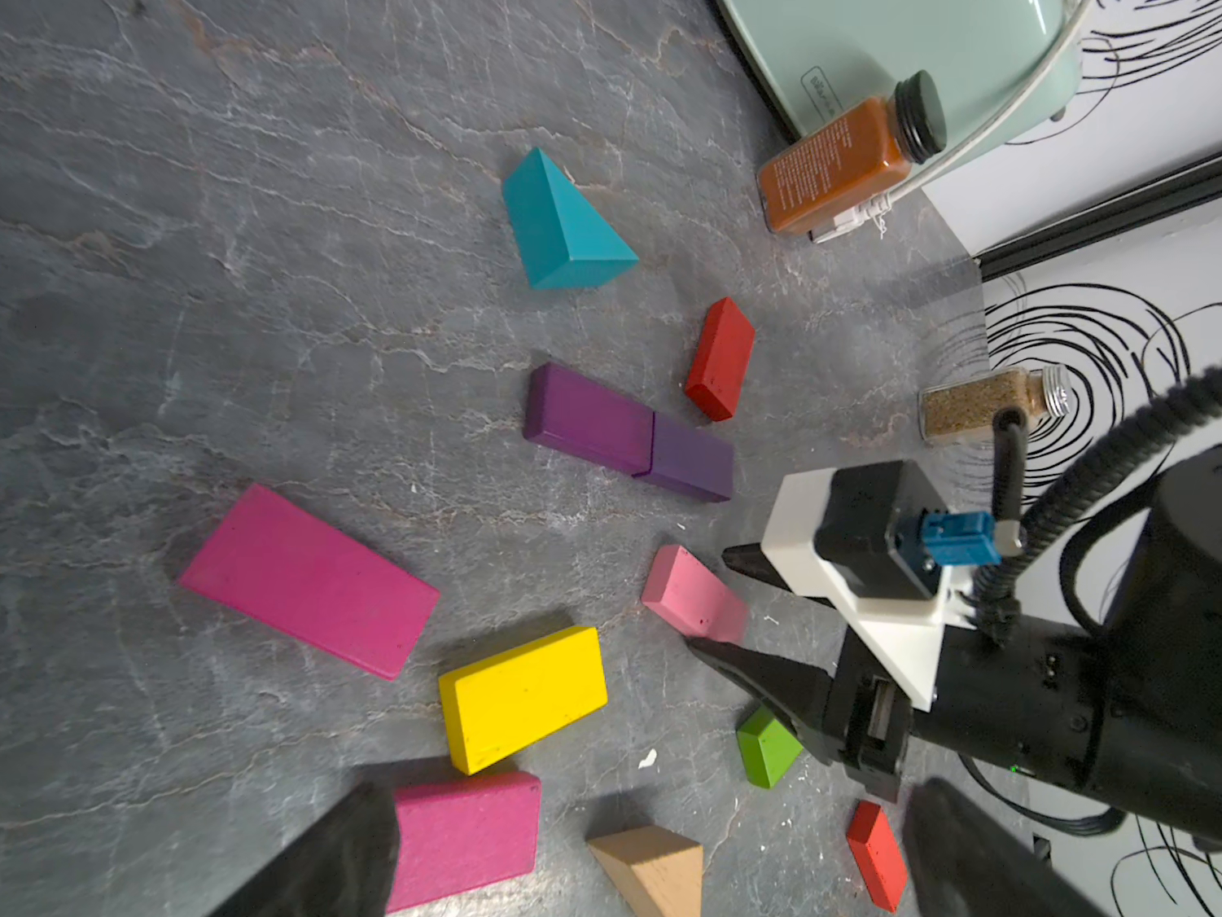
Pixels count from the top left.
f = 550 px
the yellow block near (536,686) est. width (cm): 3.3
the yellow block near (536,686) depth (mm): 198
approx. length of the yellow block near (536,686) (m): 0.061
